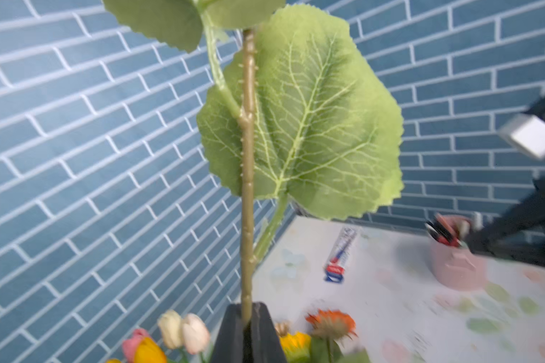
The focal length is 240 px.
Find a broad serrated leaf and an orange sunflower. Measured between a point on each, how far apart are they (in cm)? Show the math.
Broad serrated leaf: pixel (328, 116), depth: about 8.4 cm
Orange sunflower: pixel (333, 323), depth: about 48.8 cm
Gap across the image: about 34.3 cm
Depth gap = 48.8 - 8.4 = 40.4 cm
Total distance = sqrt(gap across the image^2 + depth gap^2) = sqrt(34.3^2 + 40.4^2) = 53.0 cm
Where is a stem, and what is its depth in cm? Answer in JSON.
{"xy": [247, 268], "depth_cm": 8.9}
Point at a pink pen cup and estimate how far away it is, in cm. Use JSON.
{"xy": [459, 268], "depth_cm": 48.7}
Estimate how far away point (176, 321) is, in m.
0.330
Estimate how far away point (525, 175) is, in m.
0.506
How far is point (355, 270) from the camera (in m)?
0.641
